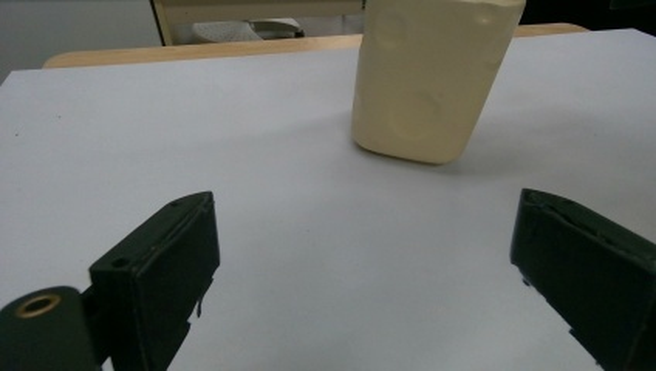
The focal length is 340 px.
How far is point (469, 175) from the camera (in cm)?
23.9
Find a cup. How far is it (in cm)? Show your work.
Position in the image: (433, 76)
Opposite edges: (357, 65), (492, 84)
Apparent size = √((492 - 357)² + (84 - 65)²) = 136 px
Actual size ≈ 8.1 cm
Distance from the camera = focal length × actual size / apparent size = 340 × 8.1 / 136 = 20.2 cm
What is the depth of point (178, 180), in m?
0.219
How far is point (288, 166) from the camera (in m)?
0.235
